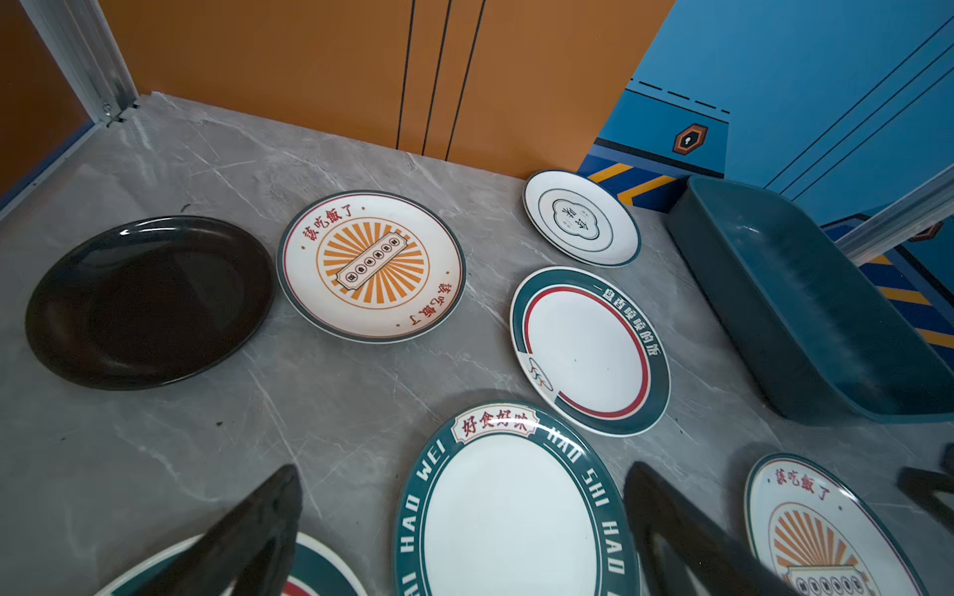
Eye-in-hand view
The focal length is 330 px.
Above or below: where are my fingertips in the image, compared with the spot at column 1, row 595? Above
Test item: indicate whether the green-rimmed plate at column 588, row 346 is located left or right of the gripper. right
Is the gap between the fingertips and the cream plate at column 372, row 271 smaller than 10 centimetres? No
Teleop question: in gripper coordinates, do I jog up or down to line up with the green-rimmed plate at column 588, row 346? Down
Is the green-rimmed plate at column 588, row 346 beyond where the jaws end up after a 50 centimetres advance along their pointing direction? No
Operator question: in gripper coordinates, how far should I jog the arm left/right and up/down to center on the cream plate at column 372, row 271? Left by 9.4 centimetres, then down by 4.6 centimetres
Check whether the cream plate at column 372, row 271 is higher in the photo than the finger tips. Yes
